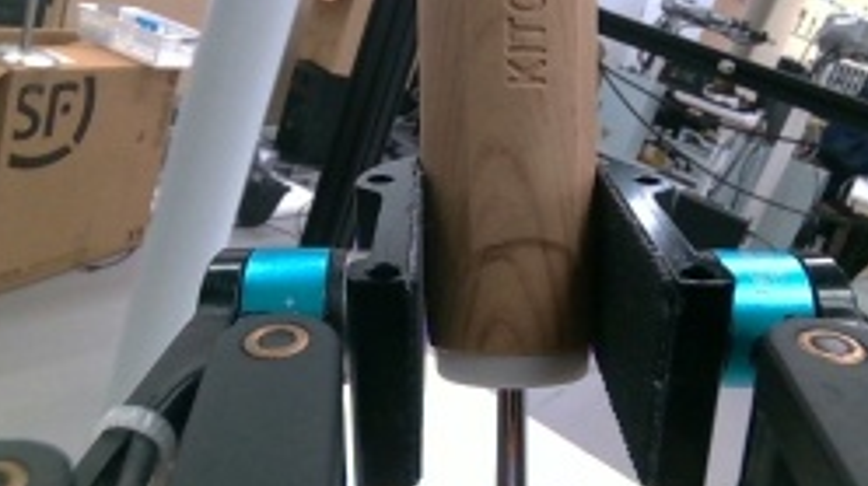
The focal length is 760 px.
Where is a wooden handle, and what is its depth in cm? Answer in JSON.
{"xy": [509, 36], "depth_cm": 9.8}
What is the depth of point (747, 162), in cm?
340.1
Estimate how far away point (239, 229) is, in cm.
238.9
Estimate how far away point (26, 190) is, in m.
1.624
